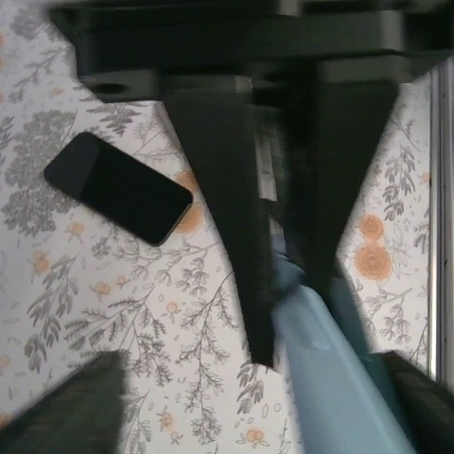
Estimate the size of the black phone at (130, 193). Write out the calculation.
Actual size ≈ 14.7 cm
Edges: (60, 151), (178, 222)
Size in the image = √((178 - 60)² + (222 - 151)²) = 138 px
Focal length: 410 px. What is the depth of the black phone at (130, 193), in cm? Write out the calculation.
Distance = focal length · actual size / size in the image = 410 · 14.7 / 138 = 43.7 cm
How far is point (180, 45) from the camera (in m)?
0.085
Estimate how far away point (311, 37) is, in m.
0.086
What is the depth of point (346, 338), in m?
0.090
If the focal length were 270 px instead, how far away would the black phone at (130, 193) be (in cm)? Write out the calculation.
Distance = focal length · actual size / size in the image = 270 · 14.7 / 138 = 28.8 cm
